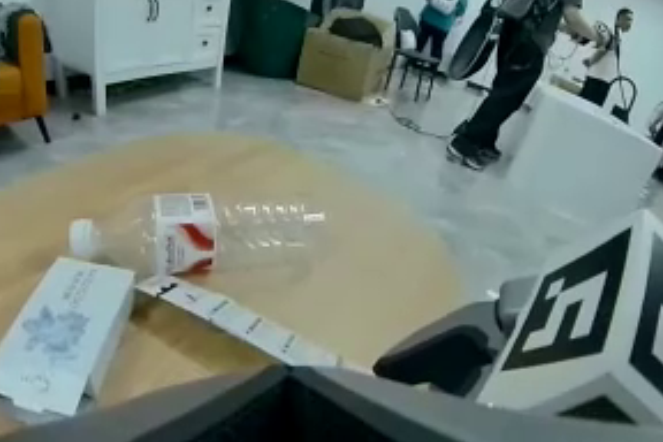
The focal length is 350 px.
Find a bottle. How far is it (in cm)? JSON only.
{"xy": [159, 233], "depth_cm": 26.5}
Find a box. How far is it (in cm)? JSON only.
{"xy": [54, 357], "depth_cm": 17.8}
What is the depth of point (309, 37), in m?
2.566
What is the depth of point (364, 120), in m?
2.247
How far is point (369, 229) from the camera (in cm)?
41.8
